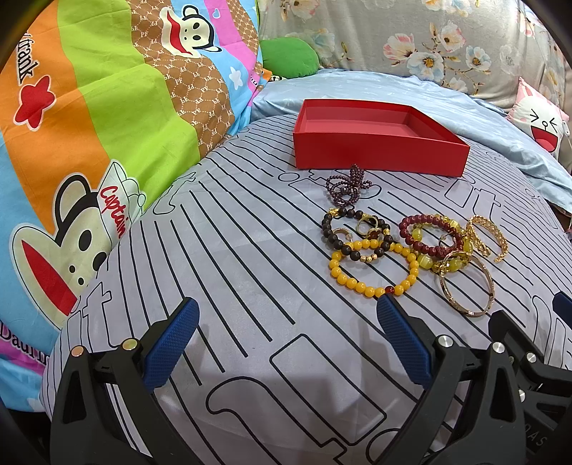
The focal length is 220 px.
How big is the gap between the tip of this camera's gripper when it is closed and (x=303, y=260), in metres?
0.044

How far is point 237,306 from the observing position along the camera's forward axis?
0.146m

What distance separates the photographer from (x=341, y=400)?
9.4cm

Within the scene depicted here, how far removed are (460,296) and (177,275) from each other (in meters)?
0.231

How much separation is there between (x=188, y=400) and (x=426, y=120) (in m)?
0.495

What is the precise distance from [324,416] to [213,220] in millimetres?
193

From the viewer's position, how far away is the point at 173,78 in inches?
10.85

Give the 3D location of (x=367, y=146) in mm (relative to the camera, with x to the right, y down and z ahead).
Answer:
(95, -101, 231)

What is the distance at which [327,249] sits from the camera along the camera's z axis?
6.91 inches

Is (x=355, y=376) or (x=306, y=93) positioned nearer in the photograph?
(x=355, y=376)

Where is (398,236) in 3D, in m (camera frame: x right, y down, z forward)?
(0.099, 0.003, 0.177)

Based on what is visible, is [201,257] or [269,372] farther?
[201,257]

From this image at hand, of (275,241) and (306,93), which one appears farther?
(306,93)

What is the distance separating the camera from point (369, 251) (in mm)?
169

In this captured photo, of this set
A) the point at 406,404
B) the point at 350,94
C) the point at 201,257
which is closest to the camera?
the point at 406,404

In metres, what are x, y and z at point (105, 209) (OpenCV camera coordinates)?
(-0.234, -0.030, 0.213)

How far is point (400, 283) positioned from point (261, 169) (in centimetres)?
21.5

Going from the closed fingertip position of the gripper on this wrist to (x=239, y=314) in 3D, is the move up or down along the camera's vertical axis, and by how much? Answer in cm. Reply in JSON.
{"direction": "down", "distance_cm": 2.1}

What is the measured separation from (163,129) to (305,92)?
1.302 feet

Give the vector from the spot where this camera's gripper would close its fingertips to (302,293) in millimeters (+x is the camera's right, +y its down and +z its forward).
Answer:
(12, 8, 19)

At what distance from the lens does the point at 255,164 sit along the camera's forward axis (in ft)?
0.960

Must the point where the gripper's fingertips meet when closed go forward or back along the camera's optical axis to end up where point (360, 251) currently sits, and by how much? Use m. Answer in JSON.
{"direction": "forward", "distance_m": 0.040}

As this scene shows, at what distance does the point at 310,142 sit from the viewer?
0.239 meters

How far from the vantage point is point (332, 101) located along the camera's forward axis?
0.395 meters

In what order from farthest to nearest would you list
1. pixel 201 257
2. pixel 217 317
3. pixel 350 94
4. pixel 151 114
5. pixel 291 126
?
pixel 350 94, pixel 291 126, pixel 151 114, pixel 201 257, pixel 217 317

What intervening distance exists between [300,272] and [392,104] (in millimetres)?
426

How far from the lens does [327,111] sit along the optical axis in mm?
411
